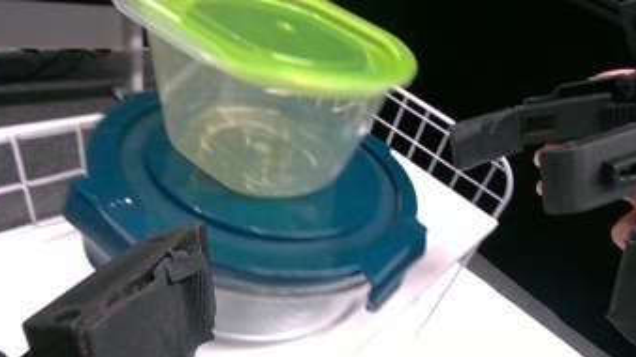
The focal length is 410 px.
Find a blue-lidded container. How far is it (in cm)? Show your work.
Pixel: (315, 254)
Endpoints: (71, 191), (415, 260)
Span in pixels = sqrt((415 - 71)^2 + (260 - 191)^2) = 351 px
True span: about 13.6 cm
Distance = focal length * true span / span in pixels = 410 * 13.6 / 351 = 15.9 cm
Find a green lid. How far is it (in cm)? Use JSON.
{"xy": [296, 46], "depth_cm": 18.0}
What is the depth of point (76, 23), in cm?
138.6
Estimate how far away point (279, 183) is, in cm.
16.7
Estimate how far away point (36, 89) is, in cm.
155.6
